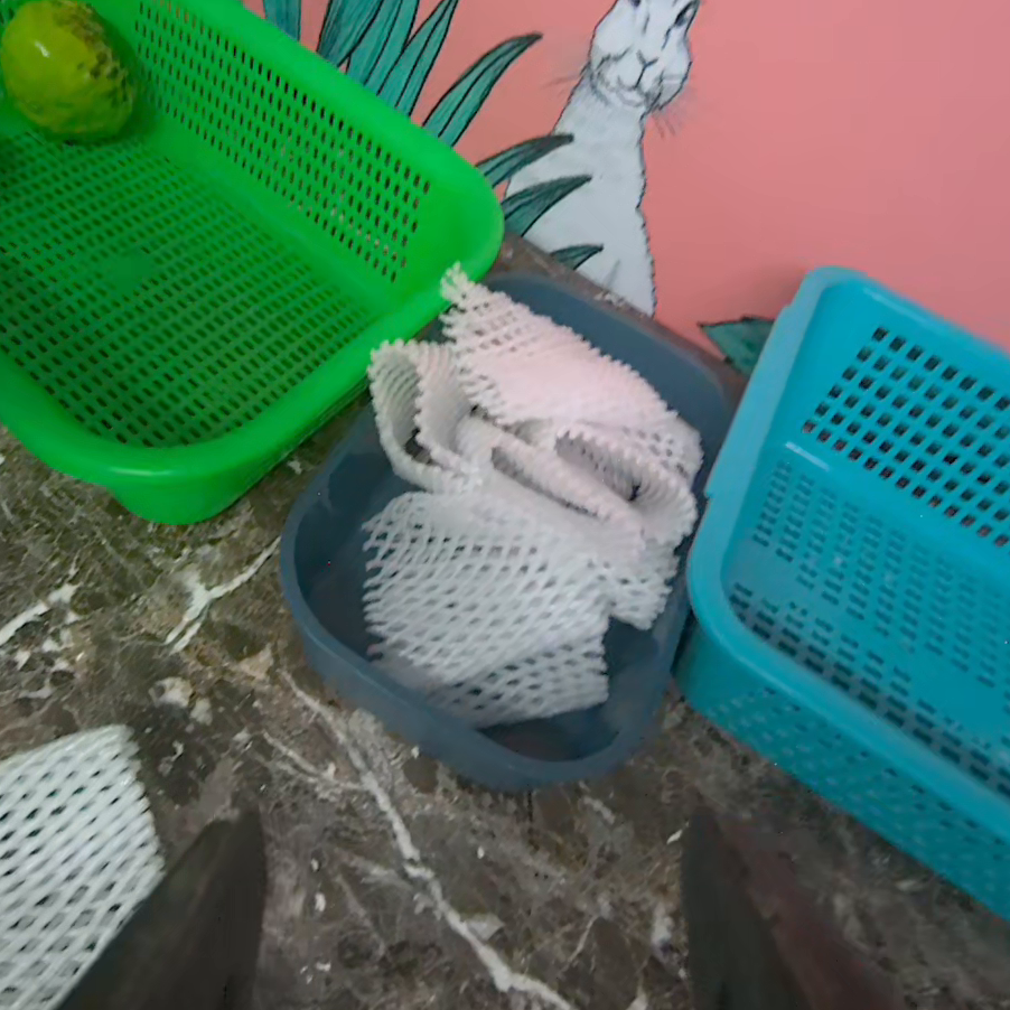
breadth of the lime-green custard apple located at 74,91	3 in.
